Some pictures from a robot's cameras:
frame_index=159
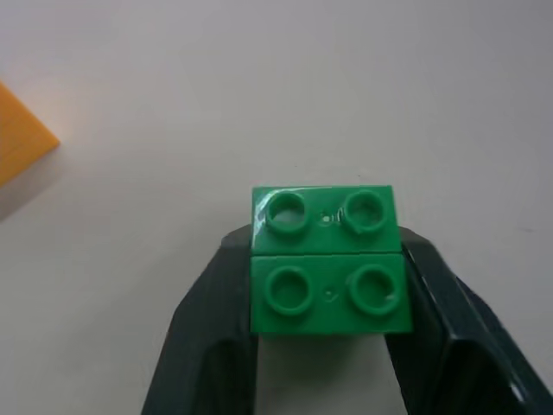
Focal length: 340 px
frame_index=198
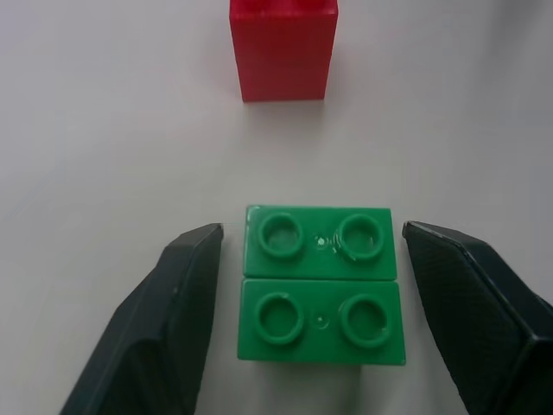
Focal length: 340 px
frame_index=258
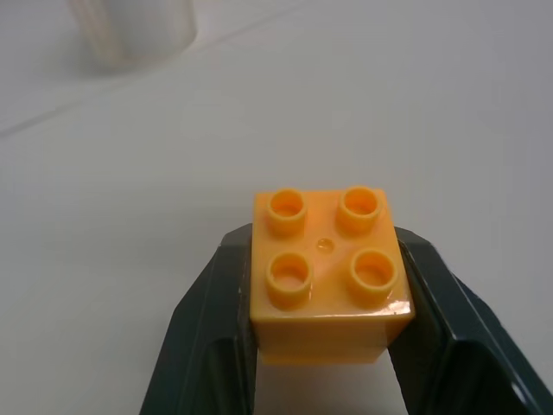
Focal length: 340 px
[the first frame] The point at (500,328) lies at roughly 6.1 centimeters from the camera.
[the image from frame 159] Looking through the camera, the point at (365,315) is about 7.0 centimeters away.
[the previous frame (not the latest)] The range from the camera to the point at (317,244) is 8.7 centimeters.
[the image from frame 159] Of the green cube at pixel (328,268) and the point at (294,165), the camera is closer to the green cube at pixel (328,268).
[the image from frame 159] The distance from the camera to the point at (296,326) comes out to 7.0 centimeters.
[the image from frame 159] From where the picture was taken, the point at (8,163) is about 11.2 centimeters away.
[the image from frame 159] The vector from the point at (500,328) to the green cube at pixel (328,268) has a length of 3.3 centimeters.
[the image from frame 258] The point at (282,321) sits 6.7 centimeters from the camera.
